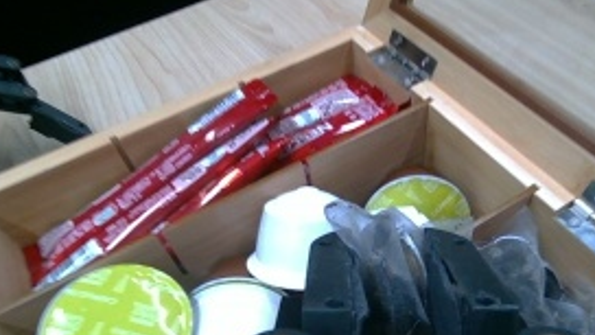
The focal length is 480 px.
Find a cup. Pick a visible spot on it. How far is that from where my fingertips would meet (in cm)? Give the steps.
Where the fingertips would meet: pixel (384, 261), depth ≈ 11.2 cm
Cup: pixel (294, 222), depth ≈ 19.4 cm
Ahead = object depth − fingertip depth = 19.4 − 11.2 = 8.2 cm
Right of the fingertips ≈ -3.0 cm
Down from the fingertips ≈ -1.1 cm
Straight-line distance = √(ahead² + right² + down²) = √(8.2² + (-3.0)² + (-1.1)²) = 8.8 cm
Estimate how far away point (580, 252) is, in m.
0.183
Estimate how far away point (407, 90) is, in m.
0.239
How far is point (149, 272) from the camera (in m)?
0.191
